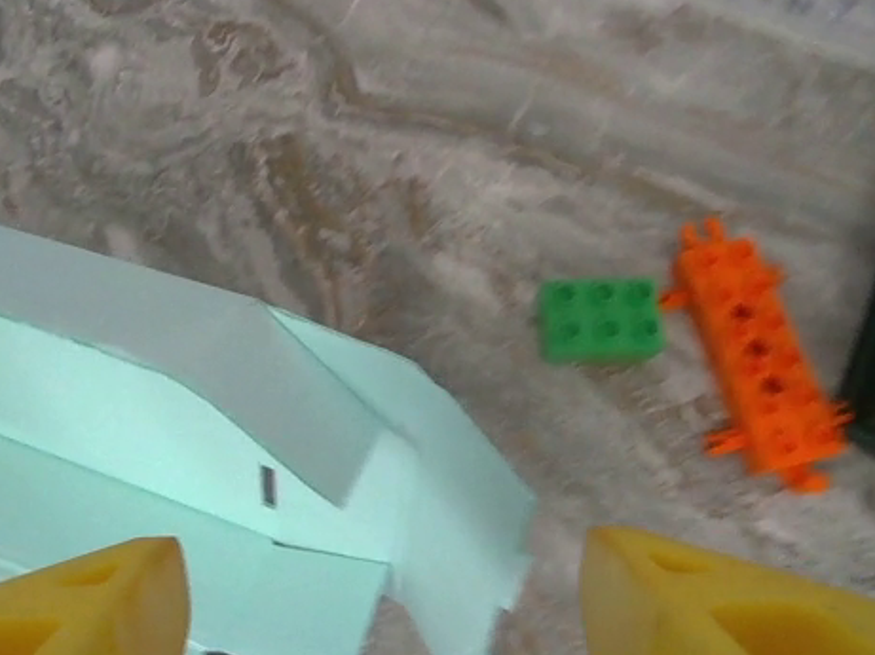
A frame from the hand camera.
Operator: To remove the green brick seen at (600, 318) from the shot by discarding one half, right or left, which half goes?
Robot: Right.
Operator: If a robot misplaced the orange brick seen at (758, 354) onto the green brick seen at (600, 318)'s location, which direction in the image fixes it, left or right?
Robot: Right.
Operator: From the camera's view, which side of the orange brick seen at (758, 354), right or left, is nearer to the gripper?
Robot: Left.
